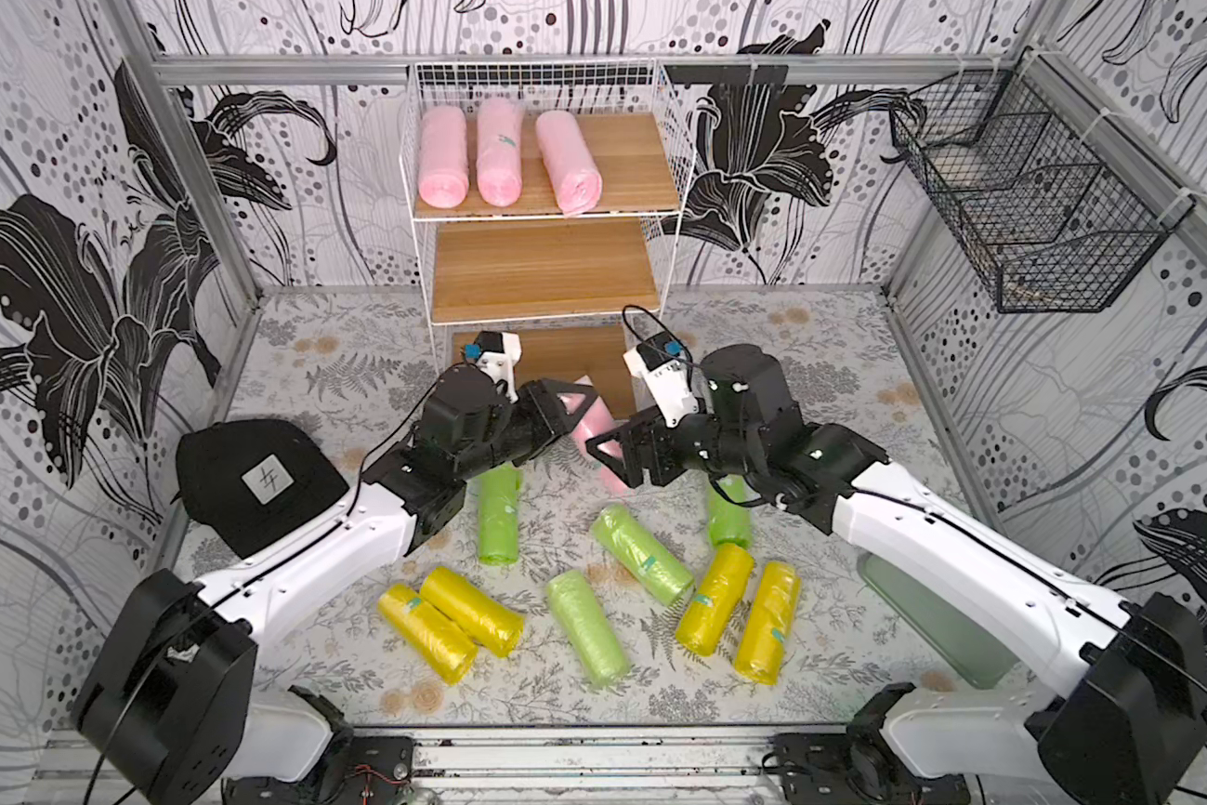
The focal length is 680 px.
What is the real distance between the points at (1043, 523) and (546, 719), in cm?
71.6
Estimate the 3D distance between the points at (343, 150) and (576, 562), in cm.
71.1
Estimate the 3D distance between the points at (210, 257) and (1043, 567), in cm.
118.4
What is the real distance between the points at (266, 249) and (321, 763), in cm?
84.7
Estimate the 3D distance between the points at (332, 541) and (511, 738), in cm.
41.8
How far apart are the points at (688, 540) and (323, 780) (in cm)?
52.1
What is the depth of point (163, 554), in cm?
97.5
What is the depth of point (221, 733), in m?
0.447
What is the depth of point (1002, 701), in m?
0.541
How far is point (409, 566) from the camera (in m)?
0.912
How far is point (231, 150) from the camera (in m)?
1.048
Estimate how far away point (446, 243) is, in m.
0.955
